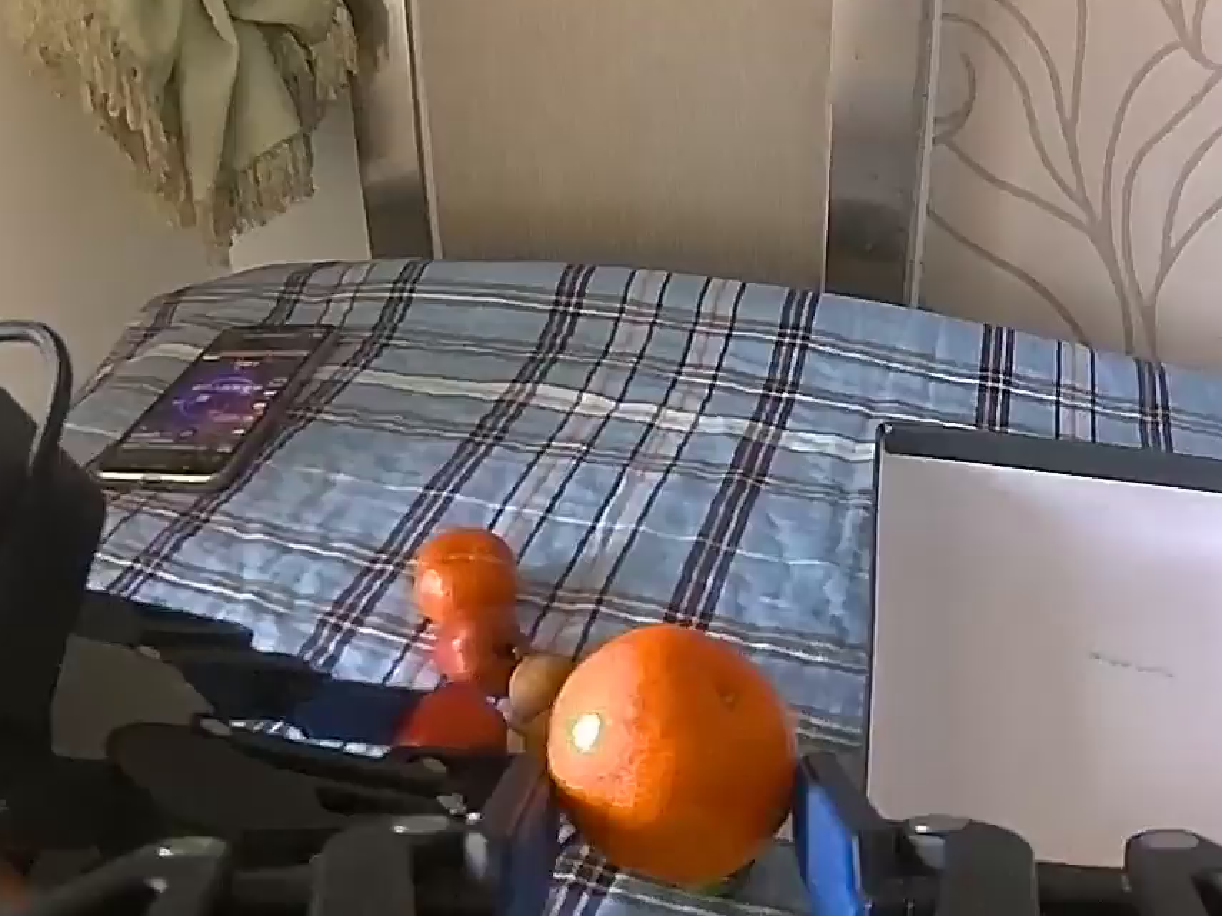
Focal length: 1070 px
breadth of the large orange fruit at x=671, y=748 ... 3 centimetres
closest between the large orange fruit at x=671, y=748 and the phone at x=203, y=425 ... the large orange fruit
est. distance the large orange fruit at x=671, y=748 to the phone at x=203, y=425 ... 44 centimetres
